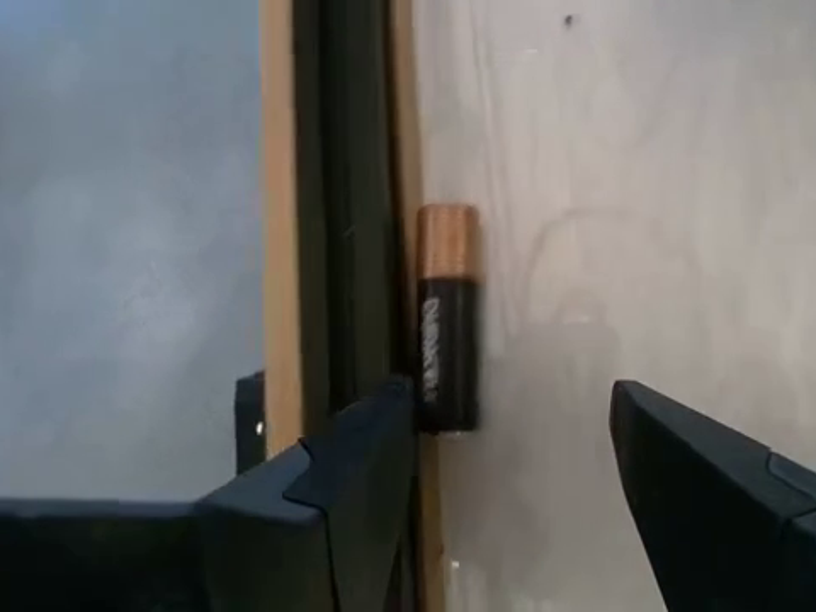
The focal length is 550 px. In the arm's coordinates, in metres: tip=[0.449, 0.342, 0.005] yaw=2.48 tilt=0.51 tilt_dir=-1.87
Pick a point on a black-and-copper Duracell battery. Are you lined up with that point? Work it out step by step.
Black-and-copper Duracell battery: at (451, 274)
Spot straight below the gripper: (502, 407)
Offset right in the picture ≈ -0.009 m
Offset up in the picture ≈ 0.026 m
Picture right, in the arm's axes = (cos(yaw), sin(yaw)) = (cos(2.48), sin(2.48)) = (-0.789, 0.614)
Picture up, in the arm's axes = (-sin(yaw), cos(yaw)) = (-0.614, -0.789)
Move = offset right × picture right + offset up × picture up = -0.009 × (-0.789, 0.614) + 0.026 × (-0.614, -0.789) = (-0.009, -0.026) m
Target = tip + move = (0.449, 0.342) + (-0.009, -0.026) = (0.440, 0.316) m
Length of the move = √((-0.009)² + (-0.026)²) = 0.028 m
Lined up (within 0.02 m)? 0.028 ≥ 0.02, so no
